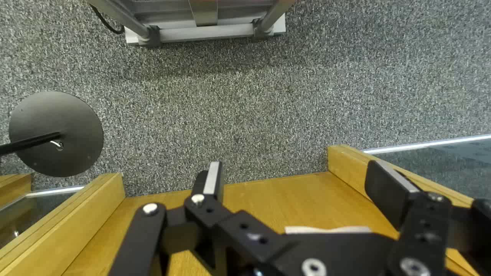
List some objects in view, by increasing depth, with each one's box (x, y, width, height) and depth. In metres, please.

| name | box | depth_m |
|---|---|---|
| wooden cabinet | [0, 146, 477, 130] | 0.796 |
| grey metal frame | [87, 0, 208, 46] | 0.945 |
| black round lamp base | [9, 92, 95, 85] | 1.078 |

